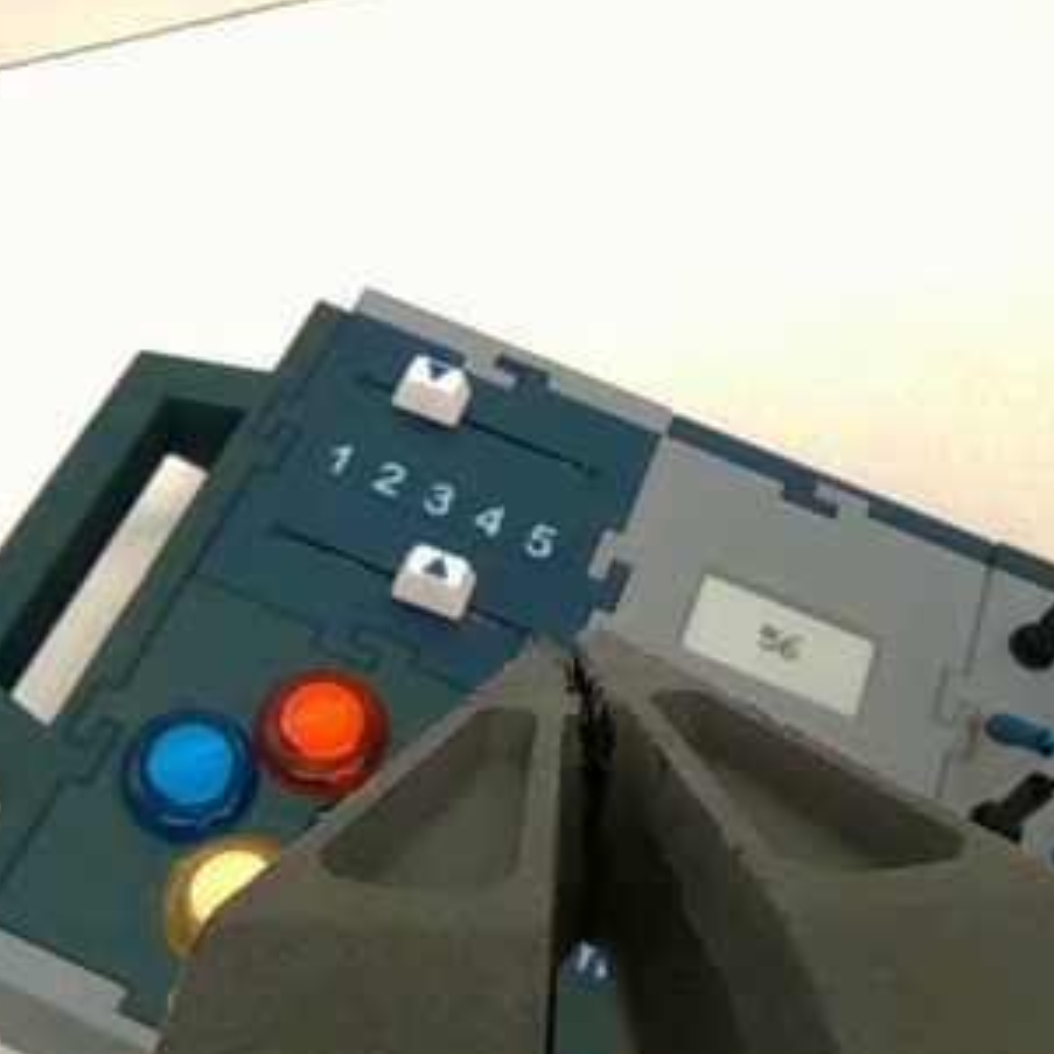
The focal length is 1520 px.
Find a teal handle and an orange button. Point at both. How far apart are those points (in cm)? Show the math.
Teal handle: at (47, 593), depth ≈ 38.9 cm
Orange button: at (316, 730), depth ≈ 36.5 cm
Offset across the image ≈ 7.8 cm
Depth offset = 38.9 - 36.5 = 2.4 cm
Straight-line distance = √(offset across the image² + depth offset²) = √(7.8² + 2.4²) = 8.2 cm
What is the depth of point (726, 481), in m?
0.432
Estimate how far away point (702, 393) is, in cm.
56.0
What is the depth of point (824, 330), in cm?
58.6
